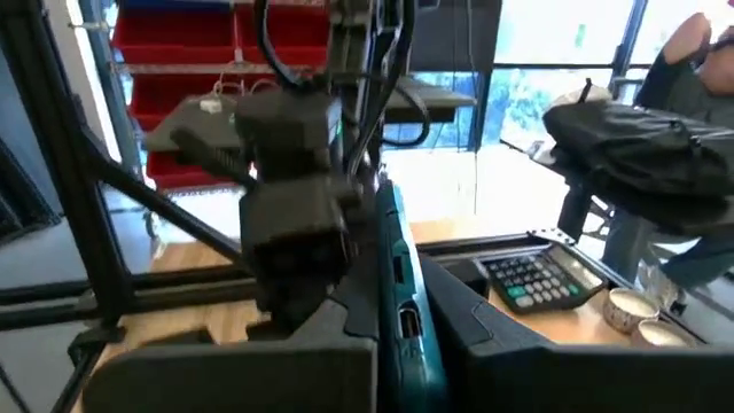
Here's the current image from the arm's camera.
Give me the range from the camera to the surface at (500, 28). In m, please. About 3.470 metres from the camera.
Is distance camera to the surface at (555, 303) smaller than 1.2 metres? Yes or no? Yes
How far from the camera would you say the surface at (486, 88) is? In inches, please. Maybe 141.7 inches.
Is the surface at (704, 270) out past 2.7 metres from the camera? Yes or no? No
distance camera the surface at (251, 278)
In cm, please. It's 57.9 centimetres away.
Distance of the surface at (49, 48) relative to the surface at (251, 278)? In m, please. Roughly 0.369 metres in a straight line.
